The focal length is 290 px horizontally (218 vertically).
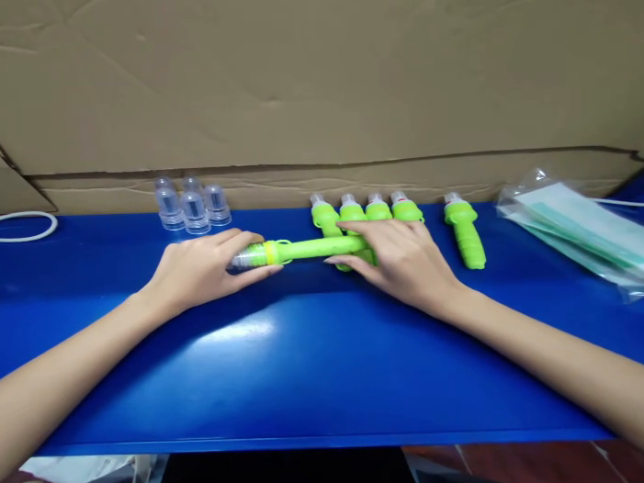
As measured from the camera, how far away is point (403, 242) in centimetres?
29.0

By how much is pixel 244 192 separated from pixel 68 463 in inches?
38.22

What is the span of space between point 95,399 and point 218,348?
0.379 ft

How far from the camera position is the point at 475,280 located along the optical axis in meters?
0.43

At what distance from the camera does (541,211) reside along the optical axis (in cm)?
49.8

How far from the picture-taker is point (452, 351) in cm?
28.2

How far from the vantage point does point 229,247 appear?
0.25 m

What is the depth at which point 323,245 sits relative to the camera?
305mm

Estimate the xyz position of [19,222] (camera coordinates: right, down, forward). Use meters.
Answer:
(-0.445, -0.045, 0.349)

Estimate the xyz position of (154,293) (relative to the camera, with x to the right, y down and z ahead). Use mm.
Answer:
(-148, 59, 230)

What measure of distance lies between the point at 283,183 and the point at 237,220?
0.11 meters

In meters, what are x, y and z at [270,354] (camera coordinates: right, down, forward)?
(-0.047, 0.140, 0.256)

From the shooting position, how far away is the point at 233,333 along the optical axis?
0.27 meters

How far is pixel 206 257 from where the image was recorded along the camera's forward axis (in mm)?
240

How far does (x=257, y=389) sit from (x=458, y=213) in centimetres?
39.1

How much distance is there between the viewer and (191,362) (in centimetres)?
23.6
